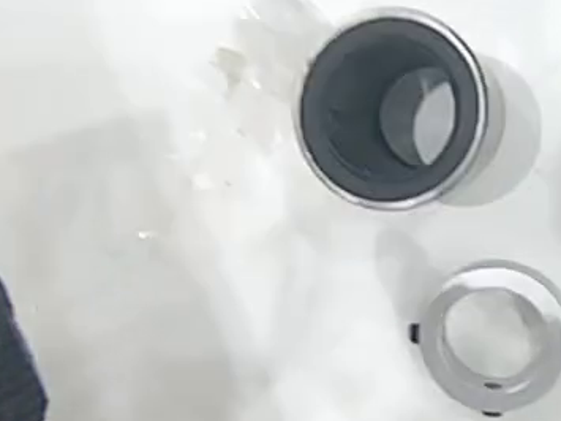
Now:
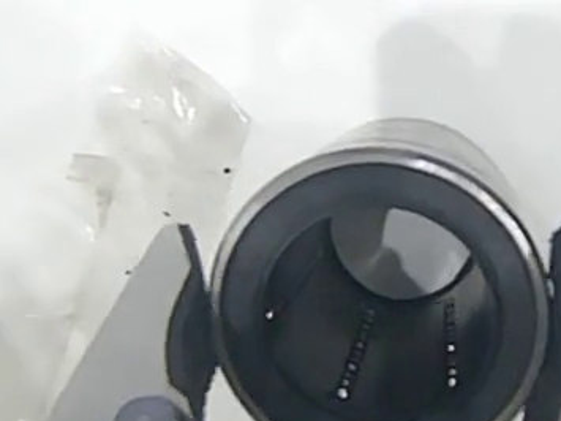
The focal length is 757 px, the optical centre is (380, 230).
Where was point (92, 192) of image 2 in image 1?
[225, 75]
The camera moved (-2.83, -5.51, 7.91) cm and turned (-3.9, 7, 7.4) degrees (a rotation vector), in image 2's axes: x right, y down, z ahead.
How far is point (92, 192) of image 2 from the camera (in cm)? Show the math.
In image 1: (225, 75)
Lens distortion: small
Corrected for the turn = (225, 75) rotated by (3.9, -7, -7.4) degrees = (99, 43)
Disparity in y = 43 - 192 = -149 px
Pixels from centre = 43 - 230 = -187 px
Depth = (focal length × move down - pixels from centre × move ahead) / disparity = (757 × (-5.51) - (-187) × 7.91) / (-149) = (-4171.07 - (-1479.17)) / (-149) = -2691.9 / (-149) = 18.1 cm
